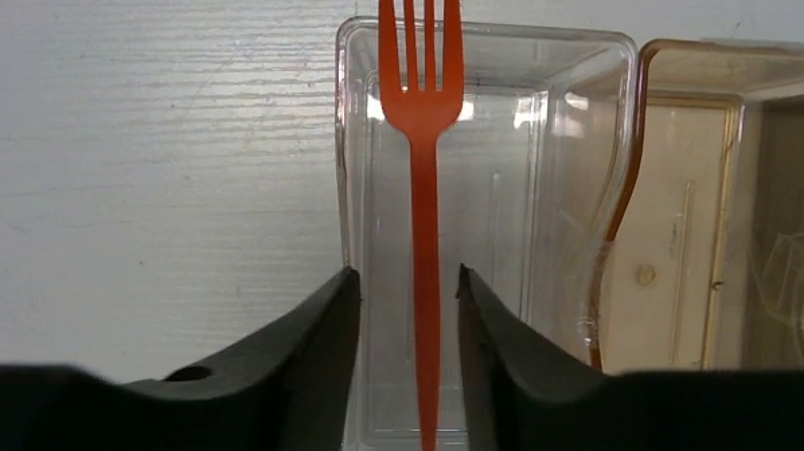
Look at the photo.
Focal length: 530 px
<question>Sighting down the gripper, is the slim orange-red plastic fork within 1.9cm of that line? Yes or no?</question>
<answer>No</answer>
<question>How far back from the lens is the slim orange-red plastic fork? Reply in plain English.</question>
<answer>13.9cm or so.</answer>
